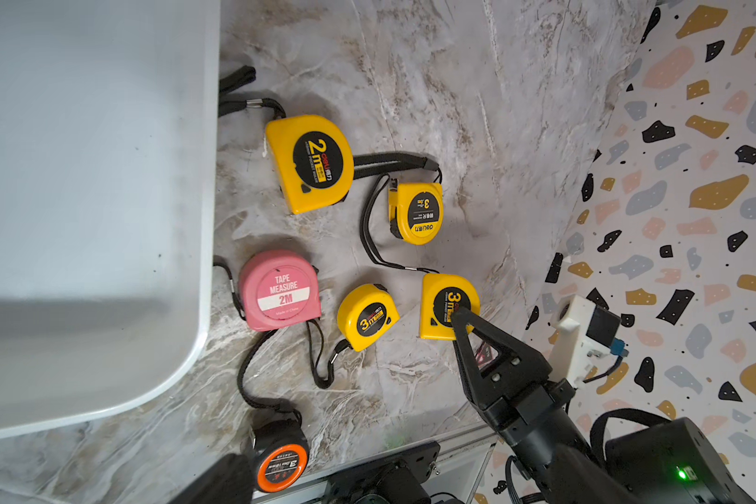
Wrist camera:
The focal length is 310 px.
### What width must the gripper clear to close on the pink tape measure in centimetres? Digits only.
5.7

